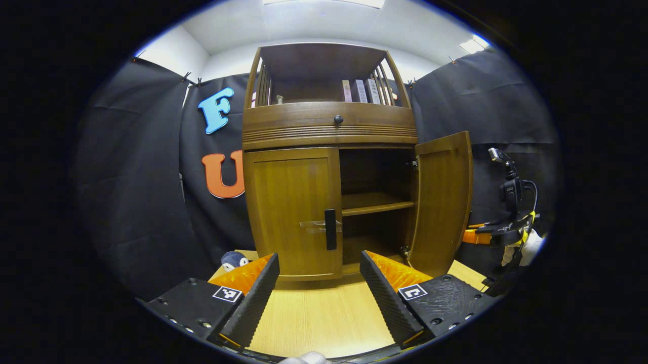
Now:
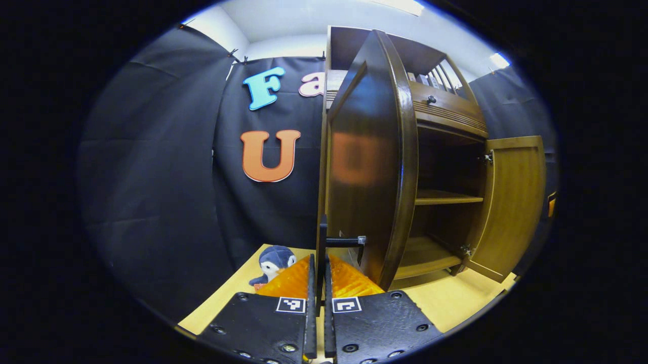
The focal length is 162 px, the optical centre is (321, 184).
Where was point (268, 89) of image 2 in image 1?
[220, 112]
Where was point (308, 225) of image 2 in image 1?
hidden
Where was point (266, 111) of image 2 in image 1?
[220, 134]
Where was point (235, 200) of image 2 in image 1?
[206, 215]
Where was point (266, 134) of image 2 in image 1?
[222, 156]
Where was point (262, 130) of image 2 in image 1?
[218, 152]
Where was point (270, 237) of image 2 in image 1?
[239, 244]
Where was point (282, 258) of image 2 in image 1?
[235, 260]
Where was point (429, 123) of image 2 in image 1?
[338, 144]
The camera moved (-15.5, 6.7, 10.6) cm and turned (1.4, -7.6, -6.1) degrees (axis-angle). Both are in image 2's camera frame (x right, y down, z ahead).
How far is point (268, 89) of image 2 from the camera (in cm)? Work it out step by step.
Same point in image 1: (220, 112)
Lens distortion: too large to triangulate
Depth by eye ≈ 71.6 cm
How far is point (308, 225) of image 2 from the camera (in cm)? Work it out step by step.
Same point in image 1: hidden, so can't triangulate
Depth by eye ≈ 78.1 cm
